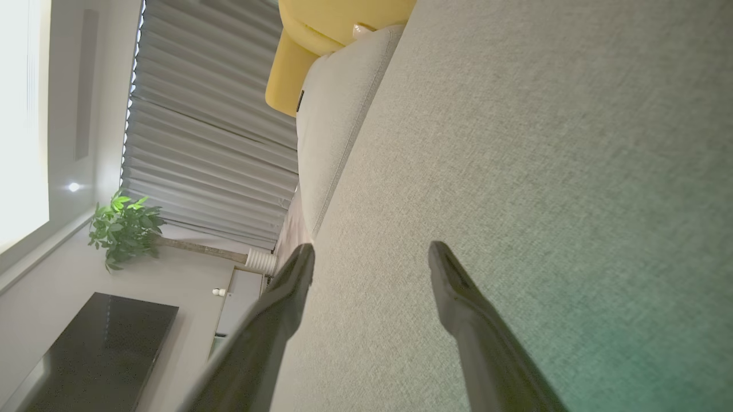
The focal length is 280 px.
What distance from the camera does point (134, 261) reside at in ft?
10.125

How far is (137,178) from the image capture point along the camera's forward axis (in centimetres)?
353.8

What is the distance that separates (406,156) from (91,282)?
366.7 cm

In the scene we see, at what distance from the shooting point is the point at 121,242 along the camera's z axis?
2.895m

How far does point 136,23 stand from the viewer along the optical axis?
280.2 centimetres

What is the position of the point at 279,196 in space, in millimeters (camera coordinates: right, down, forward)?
(-1266, -465, 4065)

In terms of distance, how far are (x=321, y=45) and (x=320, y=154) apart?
1.278m

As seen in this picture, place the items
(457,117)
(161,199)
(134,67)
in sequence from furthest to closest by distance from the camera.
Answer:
(161,199) → (134,67) → (457,117)

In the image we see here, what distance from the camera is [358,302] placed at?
24.1cm

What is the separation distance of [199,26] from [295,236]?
8.235 feet

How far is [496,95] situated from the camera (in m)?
0.161

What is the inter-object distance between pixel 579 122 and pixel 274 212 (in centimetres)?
430.6

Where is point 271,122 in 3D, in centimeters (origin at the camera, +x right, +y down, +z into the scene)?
(-122.2, -136.2, 358.2)

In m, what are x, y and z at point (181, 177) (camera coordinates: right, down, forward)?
(-2.430, -0.677, 3.649)

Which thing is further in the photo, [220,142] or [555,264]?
[220,142]

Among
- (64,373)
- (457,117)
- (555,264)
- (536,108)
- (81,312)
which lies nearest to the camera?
(555,264)

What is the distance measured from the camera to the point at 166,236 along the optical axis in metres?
3.510

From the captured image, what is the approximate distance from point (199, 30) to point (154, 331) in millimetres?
3111

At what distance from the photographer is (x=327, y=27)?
46.25 inches

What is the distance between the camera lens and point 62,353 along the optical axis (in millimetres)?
1953

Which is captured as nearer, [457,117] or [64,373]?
[457,117]

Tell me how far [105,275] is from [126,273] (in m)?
0.177

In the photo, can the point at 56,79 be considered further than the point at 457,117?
Yes
